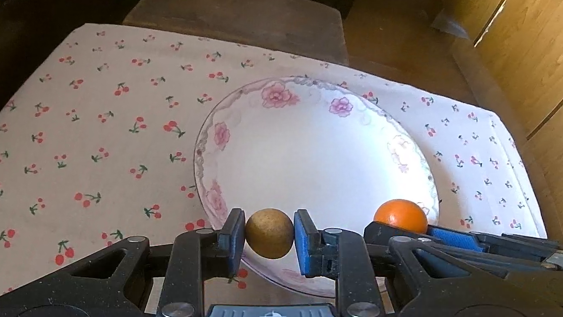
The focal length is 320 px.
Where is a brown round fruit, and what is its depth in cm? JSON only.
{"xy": [269, 231], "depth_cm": 13.9}
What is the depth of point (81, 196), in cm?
18.9
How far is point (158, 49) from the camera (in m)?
0.303
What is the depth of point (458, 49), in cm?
101.3
